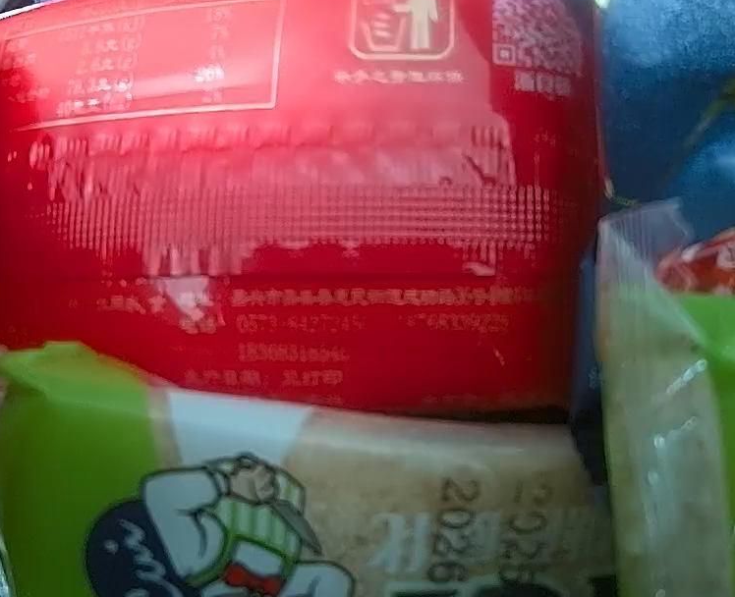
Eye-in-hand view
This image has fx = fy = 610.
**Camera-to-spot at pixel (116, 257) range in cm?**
The spot at pixel (116, 257) sits about 7.9 cm away.

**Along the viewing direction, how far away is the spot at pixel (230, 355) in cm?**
Maybe 7.7 cm.

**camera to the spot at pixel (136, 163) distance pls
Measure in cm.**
I'd estimate 7.8 cm.

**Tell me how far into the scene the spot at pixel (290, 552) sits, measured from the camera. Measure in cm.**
That's 6.5 cm.

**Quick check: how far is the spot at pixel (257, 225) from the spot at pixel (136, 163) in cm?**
About 2.1 cm apart.

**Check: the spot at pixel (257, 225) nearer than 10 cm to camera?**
yes

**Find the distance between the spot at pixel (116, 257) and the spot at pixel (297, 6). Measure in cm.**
Around 4.2 cm, point to point.

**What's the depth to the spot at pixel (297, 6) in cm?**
It's about 7.6 cm away.

